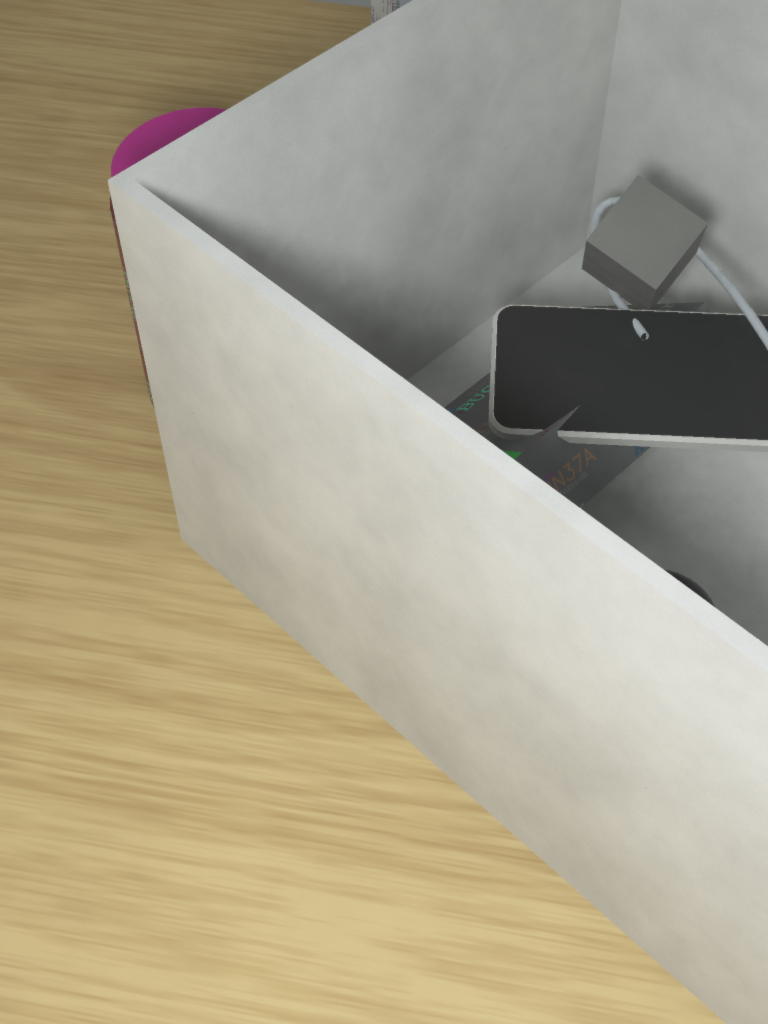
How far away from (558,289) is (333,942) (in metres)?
0.38

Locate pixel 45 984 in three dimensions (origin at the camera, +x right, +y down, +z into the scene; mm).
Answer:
(-133, 185, 550)

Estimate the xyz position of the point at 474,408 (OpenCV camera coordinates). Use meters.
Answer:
(0.043, -0.049, 0.664)

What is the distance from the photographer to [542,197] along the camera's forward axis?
728 mm

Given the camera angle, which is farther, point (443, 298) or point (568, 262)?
point (568, 262)

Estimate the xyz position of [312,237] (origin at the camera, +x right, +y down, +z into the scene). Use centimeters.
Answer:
(-3.1, -11.8, 60.2)

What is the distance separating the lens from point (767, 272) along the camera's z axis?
2.317 feet

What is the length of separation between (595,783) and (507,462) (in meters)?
0.14

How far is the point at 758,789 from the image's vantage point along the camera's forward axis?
1.377 ft

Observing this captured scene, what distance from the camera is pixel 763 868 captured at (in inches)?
17.55

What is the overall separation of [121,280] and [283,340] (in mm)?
339

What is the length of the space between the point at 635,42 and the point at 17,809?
0.46m

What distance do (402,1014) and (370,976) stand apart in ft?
0.06

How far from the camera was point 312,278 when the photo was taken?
620 mm

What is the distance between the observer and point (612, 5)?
2.195 ft

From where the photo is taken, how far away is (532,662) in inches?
18.91

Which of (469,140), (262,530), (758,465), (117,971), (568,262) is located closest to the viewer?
(117,971)

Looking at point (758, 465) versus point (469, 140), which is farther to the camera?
point (758, 465)

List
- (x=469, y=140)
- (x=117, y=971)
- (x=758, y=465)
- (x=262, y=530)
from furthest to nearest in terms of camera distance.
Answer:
(x=758, y=465) > (x=469, y=140) > (x=262, y=530) > (x=117, y=971)

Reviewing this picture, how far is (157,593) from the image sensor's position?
0.66 m

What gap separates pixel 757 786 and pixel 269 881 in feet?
0.76

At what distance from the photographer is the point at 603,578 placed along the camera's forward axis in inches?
16.29

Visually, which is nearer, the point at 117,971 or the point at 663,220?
the point at 117,971
